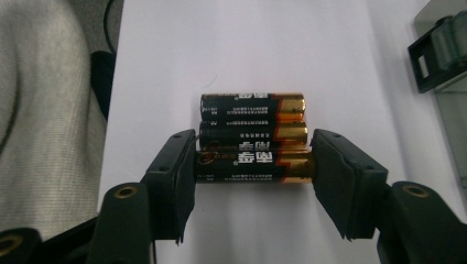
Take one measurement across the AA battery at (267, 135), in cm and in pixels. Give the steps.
True span ≈ 4.7 cm
Edge pixels: (199, 135), (306, 135)
Span in the image = 306 − 199 = 107 px
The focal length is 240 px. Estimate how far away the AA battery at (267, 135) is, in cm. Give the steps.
Distance from the camera = focal length × true span / span in the image = 240 × 4.7 / 107 = 10.5 cm
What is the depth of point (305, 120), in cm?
12.4
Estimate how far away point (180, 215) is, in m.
0.07
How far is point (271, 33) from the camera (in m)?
0.14
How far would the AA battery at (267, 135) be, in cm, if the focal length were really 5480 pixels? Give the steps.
Distance from the camera = focal length × true span / span in the image = 5480 × 4.7 / 107 = 240.7 cm
